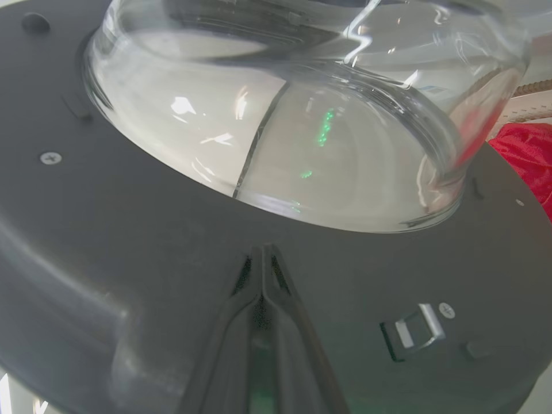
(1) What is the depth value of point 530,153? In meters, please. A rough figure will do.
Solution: about 0.37m
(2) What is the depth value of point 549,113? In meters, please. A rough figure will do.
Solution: about 0.37m
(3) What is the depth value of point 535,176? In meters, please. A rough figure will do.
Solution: about 0.37m
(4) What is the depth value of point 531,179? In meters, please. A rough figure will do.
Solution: about 0.37m
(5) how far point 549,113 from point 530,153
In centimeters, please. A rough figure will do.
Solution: about 6cm
